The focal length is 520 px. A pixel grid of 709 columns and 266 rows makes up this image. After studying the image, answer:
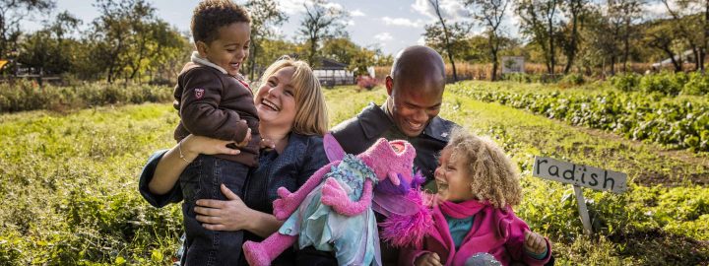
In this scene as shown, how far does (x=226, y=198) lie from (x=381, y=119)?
3.87 feet

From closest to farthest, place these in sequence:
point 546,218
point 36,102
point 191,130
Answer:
point 191,130, point 546,218, point 36,102

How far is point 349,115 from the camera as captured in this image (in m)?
12.1

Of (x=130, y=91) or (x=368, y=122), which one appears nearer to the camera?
(x=368, y=122)

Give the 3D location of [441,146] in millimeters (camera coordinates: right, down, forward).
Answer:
(551, 84, 3258)

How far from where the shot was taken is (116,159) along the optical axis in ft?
26.2

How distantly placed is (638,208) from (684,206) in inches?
32.8

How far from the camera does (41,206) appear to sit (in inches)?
211

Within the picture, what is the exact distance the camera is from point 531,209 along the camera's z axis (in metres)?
4.77

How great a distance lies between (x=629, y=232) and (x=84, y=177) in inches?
235

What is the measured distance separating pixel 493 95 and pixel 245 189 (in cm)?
2059

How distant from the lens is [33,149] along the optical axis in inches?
351

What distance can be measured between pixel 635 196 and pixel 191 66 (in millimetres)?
5484

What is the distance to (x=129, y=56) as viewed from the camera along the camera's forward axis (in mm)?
41000

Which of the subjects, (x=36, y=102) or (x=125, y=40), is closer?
(x=36, y=102)

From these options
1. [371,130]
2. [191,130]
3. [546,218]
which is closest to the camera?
[191,130]

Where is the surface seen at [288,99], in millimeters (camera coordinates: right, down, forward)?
(-345, -171, 2678)

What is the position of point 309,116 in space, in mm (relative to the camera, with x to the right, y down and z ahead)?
(-237, -86, 2725)

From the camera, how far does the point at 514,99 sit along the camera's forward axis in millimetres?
18984

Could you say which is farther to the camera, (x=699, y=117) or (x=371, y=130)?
(x=699, y=117)

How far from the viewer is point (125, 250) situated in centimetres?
390

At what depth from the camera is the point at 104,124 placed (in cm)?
1315

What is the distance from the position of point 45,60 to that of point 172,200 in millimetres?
48831
